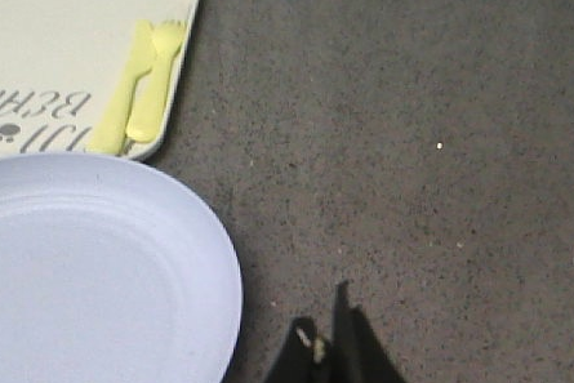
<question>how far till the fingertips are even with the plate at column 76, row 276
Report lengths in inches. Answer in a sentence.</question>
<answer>The fingertips would draw level with the plate at column 76, row 276 after a forward move of 8.7 in.</answer>
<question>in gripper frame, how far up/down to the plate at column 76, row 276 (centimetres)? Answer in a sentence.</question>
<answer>The up/down move of the end effector in its own frame that lines it up with the plate at column 76, row 276 is 10.2 cm down.</answer>
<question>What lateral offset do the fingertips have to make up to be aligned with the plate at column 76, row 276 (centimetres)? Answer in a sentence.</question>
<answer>The off-center distance of the plate at column 76, row 276 from the gripper centerline is 14.1 cm to the left.</answer>
